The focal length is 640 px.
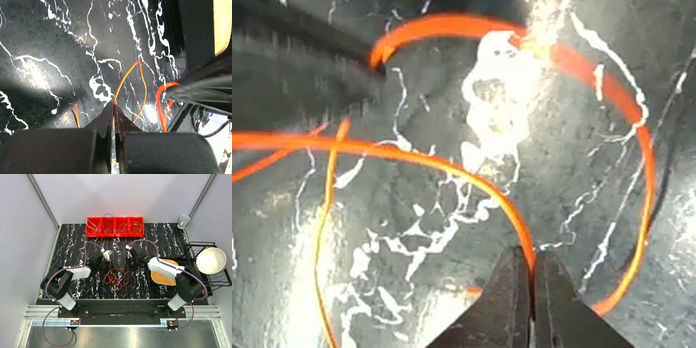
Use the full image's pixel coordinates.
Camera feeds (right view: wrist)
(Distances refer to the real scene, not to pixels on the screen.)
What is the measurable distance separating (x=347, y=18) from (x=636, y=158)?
0.363 feet

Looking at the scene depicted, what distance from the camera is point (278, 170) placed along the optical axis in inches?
10.53

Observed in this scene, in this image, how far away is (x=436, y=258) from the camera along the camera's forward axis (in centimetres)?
24.4

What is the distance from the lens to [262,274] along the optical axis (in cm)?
29.6

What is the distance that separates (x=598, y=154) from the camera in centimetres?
19.8

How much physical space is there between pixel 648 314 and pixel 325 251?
0.447 ft

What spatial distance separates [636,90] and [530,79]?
0.034 meters

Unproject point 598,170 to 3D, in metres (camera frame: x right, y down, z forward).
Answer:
(0.043, -0.001, 0.200)

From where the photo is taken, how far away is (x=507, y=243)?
0.227 meters

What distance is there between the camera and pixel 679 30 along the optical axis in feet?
0.567

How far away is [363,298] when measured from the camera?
270 mm

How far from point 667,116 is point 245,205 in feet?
0.612

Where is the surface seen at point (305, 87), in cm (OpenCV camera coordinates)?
(-3.8, -2.1, 16.1)

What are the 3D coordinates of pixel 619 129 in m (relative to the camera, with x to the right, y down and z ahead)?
(0.048, -0.014, 0.192)

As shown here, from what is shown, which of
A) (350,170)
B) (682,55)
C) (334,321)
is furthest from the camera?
(334,321)

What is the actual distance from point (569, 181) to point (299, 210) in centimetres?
12.1

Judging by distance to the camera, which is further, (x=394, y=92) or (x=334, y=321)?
(x=334, y=321)

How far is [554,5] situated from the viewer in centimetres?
18.8

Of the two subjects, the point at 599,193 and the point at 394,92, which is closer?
the point at 599,193

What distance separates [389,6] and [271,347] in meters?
0.181

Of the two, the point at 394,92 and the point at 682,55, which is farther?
the point at 394,92

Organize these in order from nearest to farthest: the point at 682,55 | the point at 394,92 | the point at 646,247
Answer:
the point at 682,55, the point at 646,247, the point at 394,92

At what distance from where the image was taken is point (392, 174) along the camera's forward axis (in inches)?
9.45
